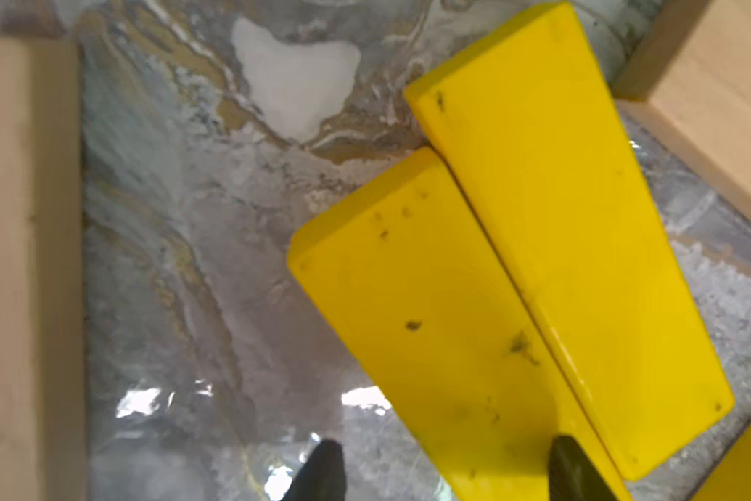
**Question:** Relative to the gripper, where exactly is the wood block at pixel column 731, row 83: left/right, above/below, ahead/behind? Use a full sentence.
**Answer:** Reaching the wood block at pixel column 731, row 83 means the fingers travel 5.2 centimetres to the right, 6.3 centimetres up and 2.5 centimetres forward.

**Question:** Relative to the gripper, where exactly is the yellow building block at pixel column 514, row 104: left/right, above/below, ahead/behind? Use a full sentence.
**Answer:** Reaching the yellow building block at pixel column 514, row 104 means the fingers travel 1.1 centimetres to the right, 6.3 centimetres up and 1.5 centimetres forward.

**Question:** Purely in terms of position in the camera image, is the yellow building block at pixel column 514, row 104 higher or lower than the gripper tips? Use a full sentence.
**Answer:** In the camera image, the yellow building block at pixel column 514, row 104 appears higher than the gripper tips.

